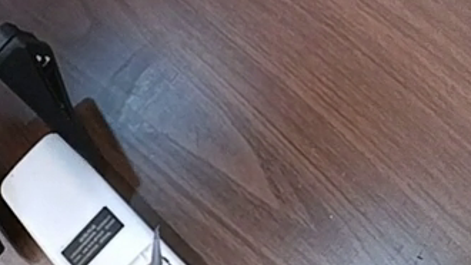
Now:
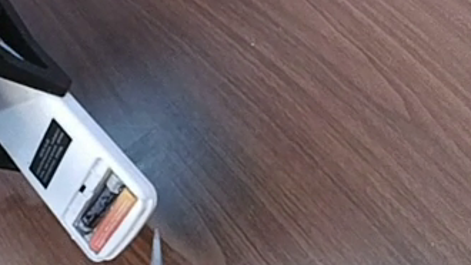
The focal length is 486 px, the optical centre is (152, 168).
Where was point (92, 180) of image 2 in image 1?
moved
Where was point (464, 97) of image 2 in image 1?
out of view
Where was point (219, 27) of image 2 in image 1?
out of view
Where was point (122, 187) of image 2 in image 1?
moved
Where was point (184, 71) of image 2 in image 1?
out of view
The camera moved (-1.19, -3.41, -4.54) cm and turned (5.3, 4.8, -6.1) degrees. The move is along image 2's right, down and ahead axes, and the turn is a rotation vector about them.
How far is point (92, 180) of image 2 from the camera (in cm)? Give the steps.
Same point in image 1: it moved, so can't triangulate
Estimated depth ≈ 23.7 cm
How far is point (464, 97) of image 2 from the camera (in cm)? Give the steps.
Same point in image 1: out of view, so can't triangulate
Estimated depth ≈ 32.6 cm
